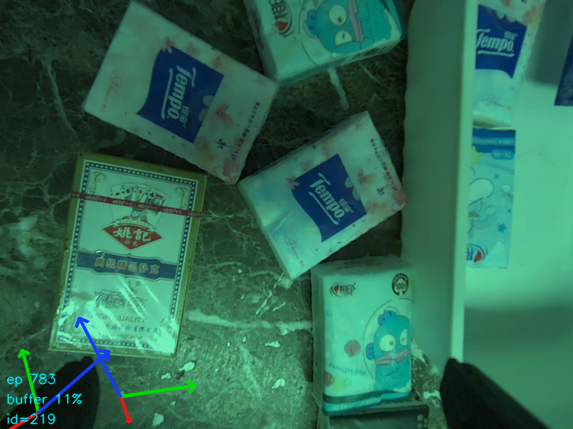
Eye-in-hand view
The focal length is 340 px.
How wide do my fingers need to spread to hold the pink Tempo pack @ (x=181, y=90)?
0.048 metres.
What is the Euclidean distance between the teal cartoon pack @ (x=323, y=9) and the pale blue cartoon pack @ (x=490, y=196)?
0.127 metres.
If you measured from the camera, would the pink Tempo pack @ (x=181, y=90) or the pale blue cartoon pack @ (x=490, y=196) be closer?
The pink Tempo pack.
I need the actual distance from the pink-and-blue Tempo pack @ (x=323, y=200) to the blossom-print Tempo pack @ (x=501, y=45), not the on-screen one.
0.121 metres.
